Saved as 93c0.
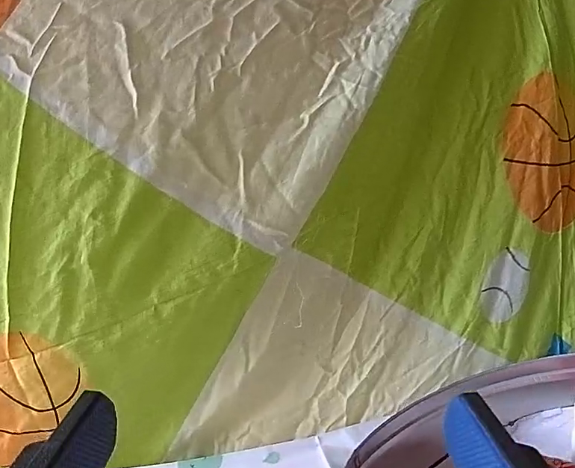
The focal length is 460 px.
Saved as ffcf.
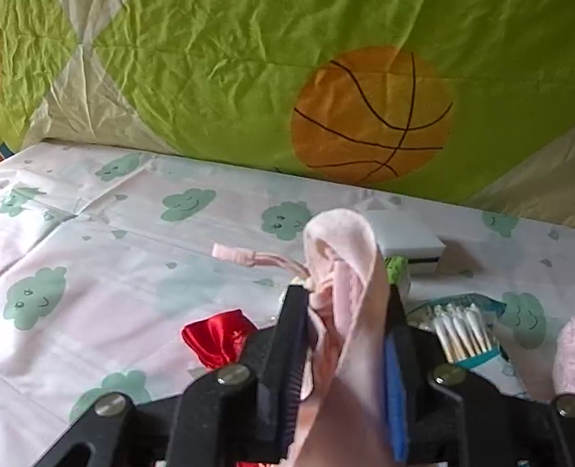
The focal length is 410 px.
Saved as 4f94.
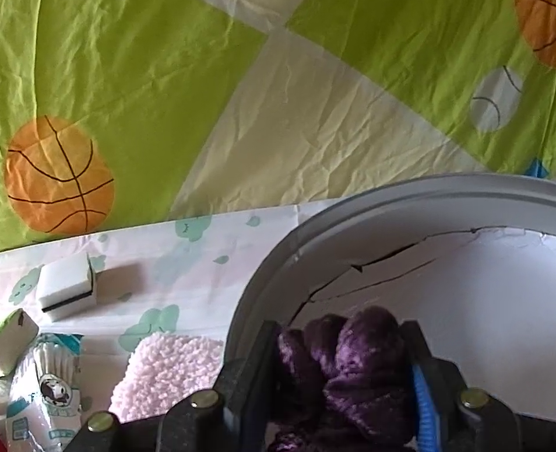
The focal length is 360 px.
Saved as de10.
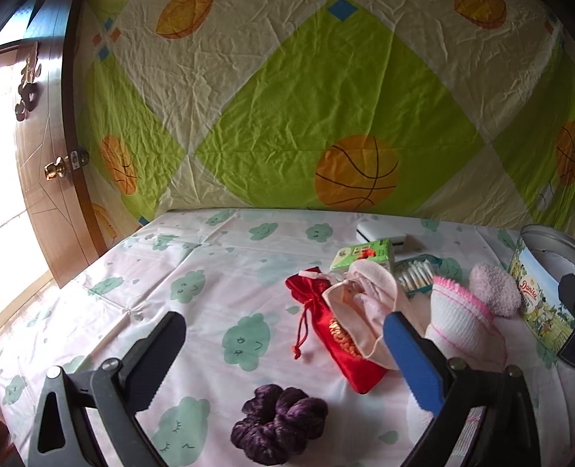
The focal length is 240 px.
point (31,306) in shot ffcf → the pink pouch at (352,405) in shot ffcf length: 24 centimetres.
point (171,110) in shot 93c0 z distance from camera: 34 centimetres.
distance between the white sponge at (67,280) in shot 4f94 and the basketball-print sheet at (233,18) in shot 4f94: 26 centimetres.
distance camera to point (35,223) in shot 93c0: 32 centimetres.
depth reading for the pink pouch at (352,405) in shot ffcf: 9 centimetres.
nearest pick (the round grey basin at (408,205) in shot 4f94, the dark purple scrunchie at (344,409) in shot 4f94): The dark purple scrunchie.
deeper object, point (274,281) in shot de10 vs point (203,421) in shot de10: Point (274,281) in shot de10.
